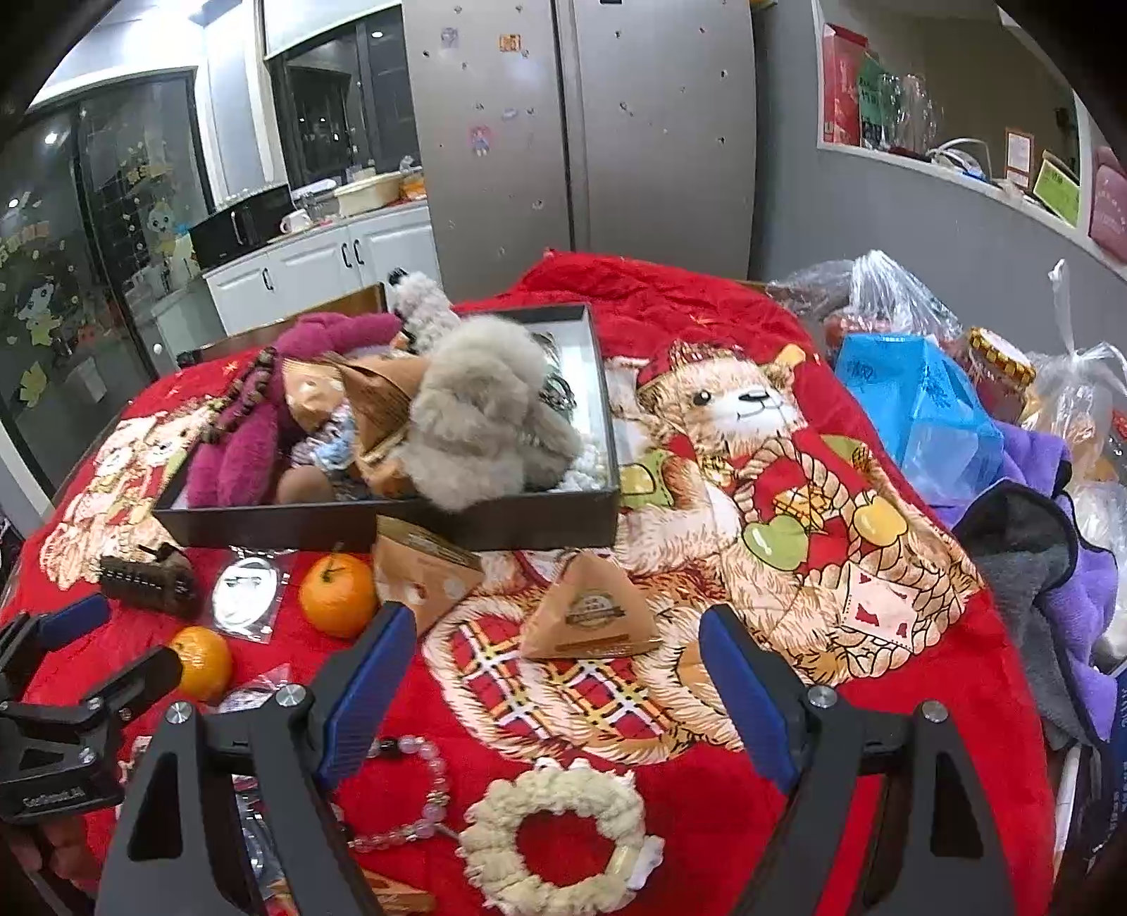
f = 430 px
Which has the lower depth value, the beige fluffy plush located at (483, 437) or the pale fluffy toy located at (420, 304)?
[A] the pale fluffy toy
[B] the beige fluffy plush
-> B
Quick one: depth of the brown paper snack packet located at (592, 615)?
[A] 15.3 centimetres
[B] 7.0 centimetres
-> A
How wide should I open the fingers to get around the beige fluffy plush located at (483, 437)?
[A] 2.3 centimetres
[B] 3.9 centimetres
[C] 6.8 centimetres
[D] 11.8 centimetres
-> C
